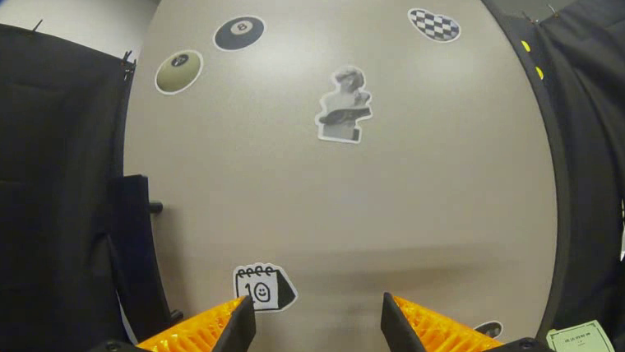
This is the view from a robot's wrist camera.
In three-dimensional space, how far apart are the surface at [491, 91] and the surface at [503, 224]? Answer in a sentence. Taking depth into account, the surface at [491, 91] and the surface at [503, 224] are 0.122m apart.
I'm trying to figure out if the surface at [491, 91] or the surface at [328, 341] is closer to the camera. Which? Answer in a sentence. Checking the surface at [491, 91] against the surface at [328, 341], the one with less depth is the surface at [328, 341].
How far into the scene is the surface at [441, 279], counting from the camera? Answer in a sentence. Judging by eye, the surface at [441, 279] is 0.150m from the camera.
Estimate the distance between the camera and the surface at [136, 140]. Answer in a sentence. The z-distance from the camera to the surface at [136, 140] is 0.172m.
